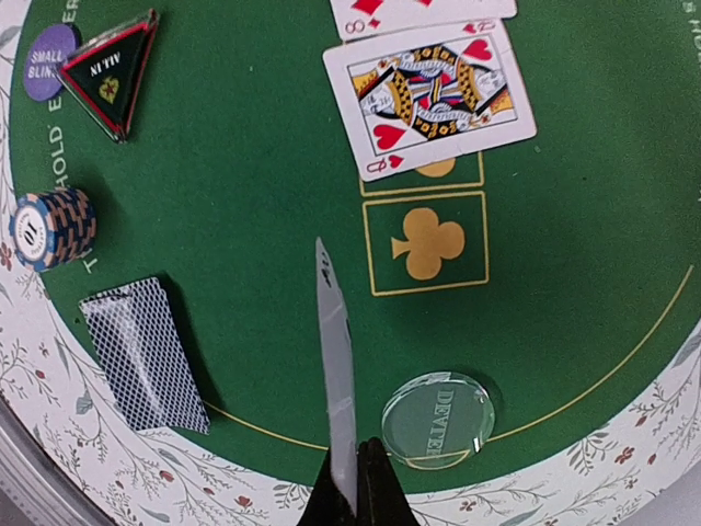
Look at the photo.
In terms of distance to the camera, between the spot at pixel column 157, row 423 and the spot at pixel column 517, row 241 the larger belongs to the spot at pixel column 157, row 423.
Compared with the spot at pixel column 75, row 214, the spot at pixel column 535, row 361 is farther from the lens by 2.7 centimeters.
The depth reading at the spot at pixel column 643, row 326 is 17.2 centimeters.
